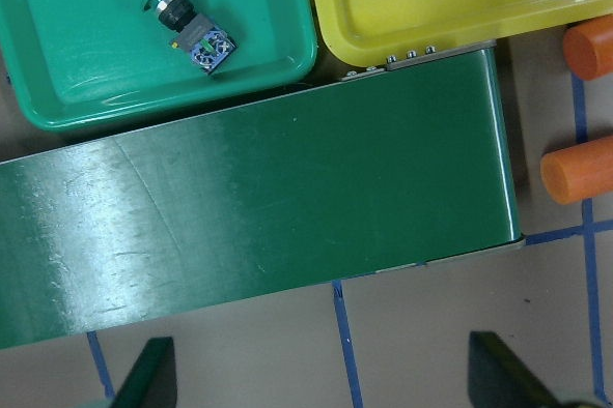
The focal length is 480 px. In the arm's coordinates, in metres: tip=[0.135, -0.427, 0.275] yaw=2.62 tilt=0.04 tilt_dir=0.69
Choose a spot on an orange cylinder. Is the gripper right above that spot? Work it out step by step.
Orange cylinder: pixel (577, 172)
Going straight down, the gripper lands at: (303, 207)
Gap right in the picture ≈ 0.227 m
Gap up in the picture ≈ 0.018 m
Picture right, in the arm's axes = (cos(yaw), sin(yaw)) = (cos(2.62), sin(2.62)) = (-0.867, 0.498)
Picture up, in the arm's axes = (-sin(yaw), cos(yaw)) = (-0.498, -0.867)
Move = gap right × picture right + gap up × picture up = 0.227 × (-0.867, 0.498) + 0.018 × (-0.498, -0.867) = (-0.206, 0.097) m
Target = tip + move = (0.135, -0.427) + (-0.206, 0.097) = (-0.071, -0.330) m
Distance to move = √((-0.206)² + 0.097²) = 0.228 m
Lined up (within 0.02 m)? 0.228 ≥ 0.02, so no
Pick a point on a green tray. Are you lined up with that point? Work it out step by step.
Green tray: pixel (90, 58)
Going straight down, the gripper lands at: (303, 207)
Gap right in the picture ≈ -0.180 m
Gap up in the picture ≈ 0.122 m
Picture right, in the arm's axes = (cos(yaw), sin(yaw)) = (cos(2.62), sin(2.62)) = (-0.867, 0.498)
Picture up, in the arm's axes = (-sin(yaw), cos(yaw)) = (-0.498, -0.867)
Move = gap right × picture right + gap up × picture up = -0.180 × (-0.867, 0.498) + 0.122 × (-0.498, -0.867) = (0.095, -0.195) m
Target = tip + move = (0.135, -0.427) + (0.095, -0.195) = (0.230, -0.622) m
Distance to move = √(0.095² + (-0.195)²) = 0.217 m
Lined up (within 0.02 m)? 0.217 ≥ 0.02, so no
